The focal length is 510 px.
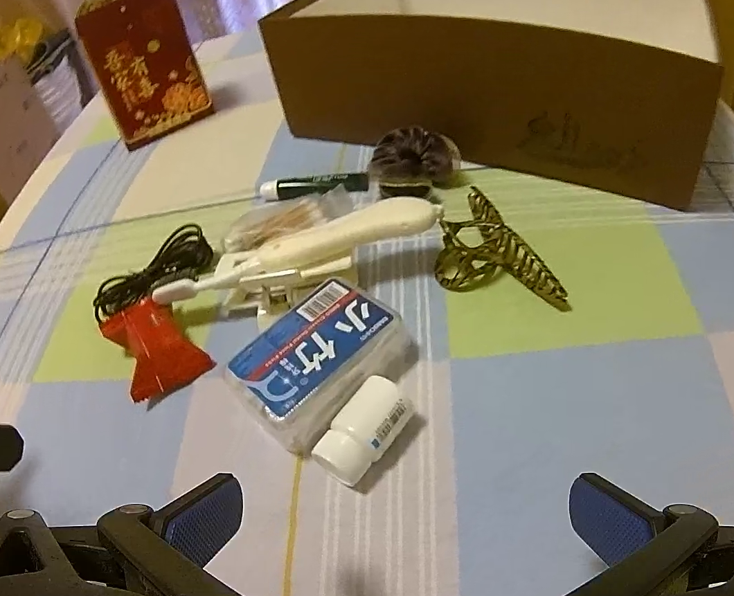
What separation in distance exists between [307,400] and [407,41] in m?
0.25

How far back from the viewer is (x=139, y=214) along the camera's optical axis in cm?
43.4

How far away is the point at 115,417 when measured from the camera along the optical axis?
0.28 metres

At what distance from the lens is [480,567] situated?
194 millimetres

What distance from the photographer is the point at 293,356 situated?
25.1cm

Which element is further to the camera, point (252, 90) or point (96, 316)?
point (252, 90)

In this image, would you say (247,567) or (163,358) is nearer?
(247,567)

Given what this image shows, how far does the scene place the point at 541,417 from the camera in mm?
237

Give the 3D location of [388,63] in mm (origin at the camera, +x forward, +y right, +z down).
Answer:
(355, 13, -174)

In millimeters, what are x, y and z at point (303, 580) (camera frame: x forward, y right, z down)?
(203, -30, 124)

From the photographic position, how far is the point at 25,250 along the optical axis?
44.7 cm

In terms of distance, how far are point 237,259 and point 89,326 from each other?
0.14 meters

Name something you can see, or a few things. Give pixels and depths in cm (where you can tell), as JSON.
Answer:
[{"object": "red snack packet", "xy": [156, 348], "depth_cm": 28.3}, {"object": "dark scrunchie", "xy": [413, 161], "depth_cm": 36.1}, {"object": "coiled black cable", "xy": [153, 272]}, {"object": "brown open box", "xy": [493, 102], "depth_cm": 33.7}, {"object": "green tube", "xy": [315, 184], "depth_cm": 39.0}, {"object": "small white bottle", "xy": [364, 432], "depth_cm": 22.3}]

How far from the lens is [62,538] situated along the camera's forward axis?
0.07 meters

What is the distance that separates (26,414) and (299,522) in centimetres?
22.5

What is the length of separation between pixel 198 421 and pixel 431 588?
15.6 centimetres

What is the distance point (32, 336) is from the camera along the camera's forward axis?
355 mm
